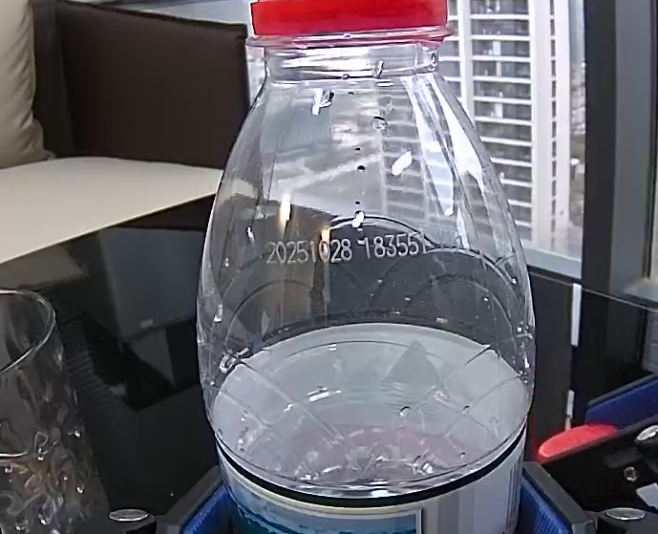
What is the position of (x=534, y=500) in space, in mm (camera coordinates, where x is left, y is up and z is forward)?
(-35, -40, 116)

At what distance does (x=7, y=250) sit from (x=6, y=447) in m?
0.704

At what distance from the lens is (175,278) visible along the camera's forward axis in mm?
484

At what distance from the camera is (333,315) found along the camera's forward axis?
0.324ft

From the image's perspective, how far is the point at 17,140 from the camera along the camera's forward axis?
1.311m

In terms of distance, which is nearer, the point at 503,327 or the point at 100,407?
the point at 503,327

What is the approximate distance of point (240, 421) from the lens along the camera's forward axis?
0.108 m

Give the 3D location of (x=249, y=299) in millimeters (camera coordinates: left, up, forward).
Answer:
(11, -5, 104)

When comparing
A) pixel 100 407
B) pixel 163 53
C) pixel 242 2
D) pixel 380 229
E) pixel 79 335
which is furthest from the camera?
pixel 242 2

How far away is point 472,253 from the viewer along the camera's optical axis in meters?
0.101

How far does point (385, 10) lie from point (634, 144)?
4.403 ft

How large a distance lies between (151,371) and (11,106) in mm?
1119

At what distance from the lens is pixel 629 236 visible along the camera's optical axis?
1385mm

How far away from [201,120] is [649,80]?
0.837 meters

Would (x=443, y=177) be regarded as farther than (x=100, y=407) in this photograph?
No

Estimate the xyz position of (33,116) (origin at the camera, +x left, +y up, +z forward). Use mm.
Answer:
(649, 336, 1476)

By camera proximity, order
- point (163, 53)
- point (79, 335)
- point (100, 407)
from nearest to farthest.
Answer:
point (100, 407)
point (79, 335)
point (163, 53)

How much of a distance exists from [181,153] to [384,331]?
108.1 cm

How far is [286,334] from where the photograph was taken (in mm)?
101

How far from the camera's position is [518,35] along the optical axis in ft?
4.484

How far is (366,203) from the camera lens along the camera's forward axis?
0.323 feet

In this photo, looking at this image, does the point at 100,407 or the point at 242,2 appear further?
the point at 242,2
